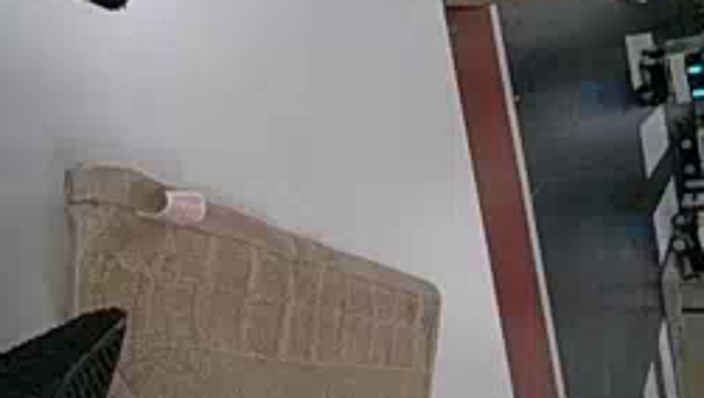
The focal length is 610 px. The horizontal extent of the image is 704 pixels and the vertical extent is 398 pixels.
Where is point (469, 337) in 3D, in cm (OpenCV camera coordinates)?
(10.5, 12.3, 54.6)

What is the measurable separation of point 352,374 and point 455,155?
0.239m

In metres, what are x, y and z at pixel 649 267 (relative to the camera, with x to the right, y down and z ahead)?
(2.800, 0.645, 5.682)

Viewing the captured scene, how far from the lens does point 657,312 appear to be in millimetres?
5762

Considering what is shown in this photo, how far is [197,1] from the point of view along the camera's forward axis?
0.315 m

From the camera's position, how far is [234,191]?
0.327m

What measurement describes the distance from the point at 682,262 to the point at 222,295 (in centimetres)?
761.9

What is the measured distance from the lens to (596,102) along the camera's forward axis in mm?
4563

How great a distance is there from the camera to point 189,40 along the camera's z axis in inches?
12.15

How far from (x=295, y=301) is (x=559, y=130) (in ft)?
11.869

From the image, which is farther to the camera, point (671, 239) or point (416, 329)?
point (671, 239)

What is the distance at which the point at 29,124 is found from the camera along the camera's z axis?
0.788 ft

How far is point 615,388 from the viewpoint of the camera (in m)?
4.178

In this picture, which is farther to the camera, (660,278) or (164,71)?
(660,278)

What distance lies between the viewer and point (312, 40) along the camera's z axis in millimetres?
393

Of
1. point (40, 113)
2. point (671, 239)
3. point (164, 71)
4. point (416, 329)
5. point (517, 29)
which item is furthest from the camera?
point (671, 239)

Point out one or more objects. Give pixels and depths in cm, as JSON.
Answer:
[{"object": "tag", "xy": [180, 206], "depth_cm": 27.3}]

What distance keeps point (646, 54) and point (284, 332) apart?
759.0 cm
